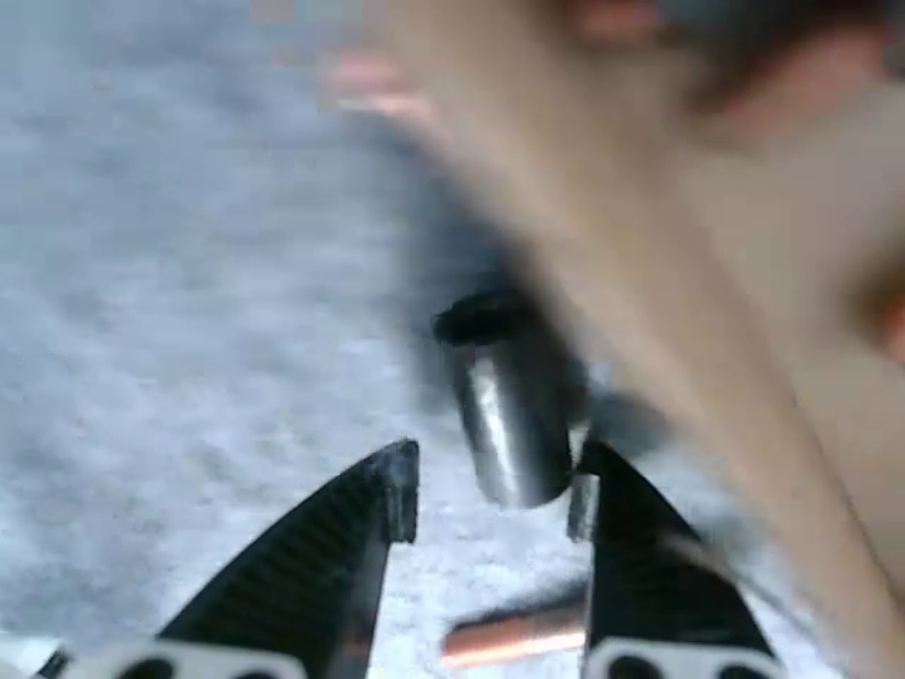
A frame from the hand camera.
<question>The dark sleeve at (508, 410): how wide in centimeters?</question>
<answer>Looks like 2.0 cm.</answer>
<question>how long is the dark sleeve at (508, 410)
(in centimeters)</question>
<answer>I'd say 3.8 cm.</answer>
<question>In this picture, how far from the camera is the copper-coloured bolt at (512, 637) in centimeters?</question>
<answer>I'd estimate 15.5 cm.</answer>
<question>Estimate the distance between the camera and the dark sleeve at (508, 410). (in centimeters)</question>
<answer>I'd estimate 10.5 cm.</answer>
